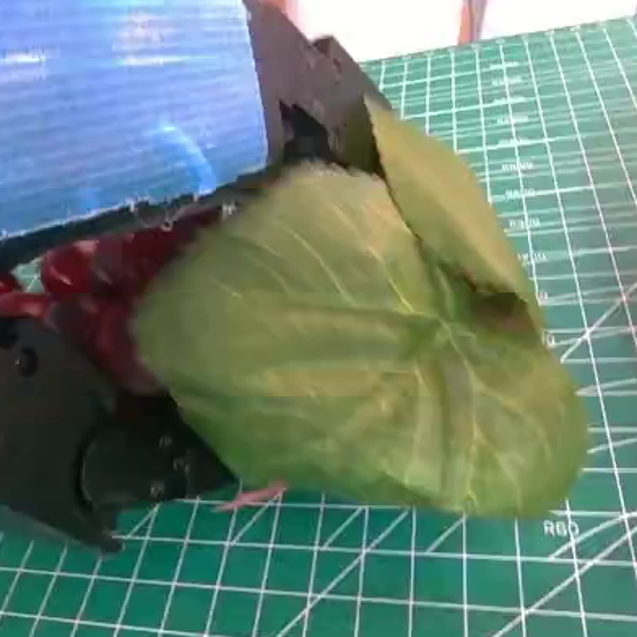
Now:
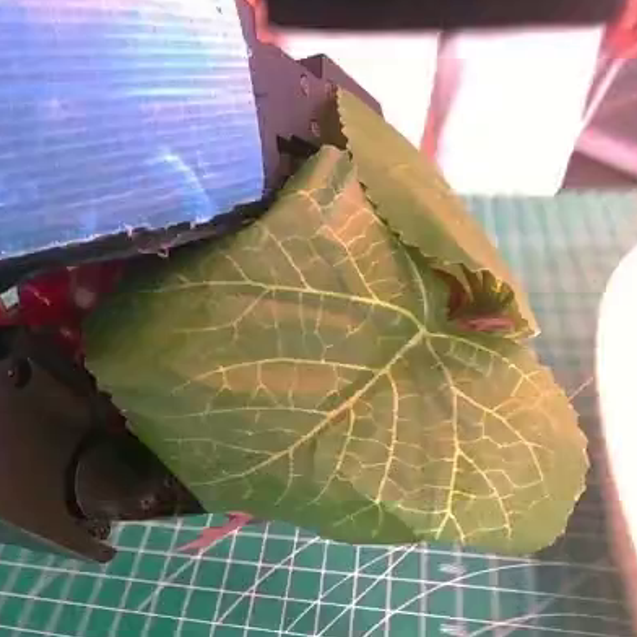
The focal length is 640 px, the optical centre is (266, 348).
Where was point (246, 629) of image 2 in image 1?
[270, 548]
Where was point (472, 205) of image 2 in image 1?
[530, 46]
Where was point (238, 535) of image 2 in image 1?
hidden
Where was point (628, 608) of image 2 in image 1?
out of view
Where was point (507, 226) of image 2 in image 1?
[579, 60]
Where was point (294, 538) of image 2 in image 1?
hidden
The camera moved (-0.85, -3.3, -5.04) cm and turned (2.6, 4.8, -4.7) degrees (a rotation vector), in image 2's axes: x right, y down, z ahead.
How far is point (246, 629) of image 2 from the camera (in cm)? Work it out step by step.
In image 1: (270, 548)
Lens distortion: small
Corrected for the turn = (270, 548) rotated by (-2.6, -4.8, 4.7) degrees = (198, 579)
Shift in y = 579 − 629 = -50 px
Pixels from centre = 579 − 348 = 231 px
Depth = (focal length × move down − pixels from centre × move ahead) ÷ shift = (640 × (-3.3) − 231 × (-5.04)) ÷ (-50) = (-2112 − (-1164.24)) ÷ (-50) = -947.76 ÷ (-50) = 19.0 cm
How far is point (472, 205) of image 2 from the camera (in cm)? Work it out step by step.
In image 1: (530, 46)
Lens distortion: small
Corrected for the turn = (530, 46) rotated by (-2.6, -4.8, 4.7) degrees = (486, 109)
Shift in y = 109 − 205 = -96 px
Pixels from centre = 109 − 348 = -239 px
Depth = (focal length × move down − pixels from centre × move ahead) ÷ shift = (640 × (-3.3) − (-239) × (-5.04)) ÷ (-96) = (-2112 − 1204.56) ÷ (-96) = -3316.56 ÷ (-96) = 34.5 cm
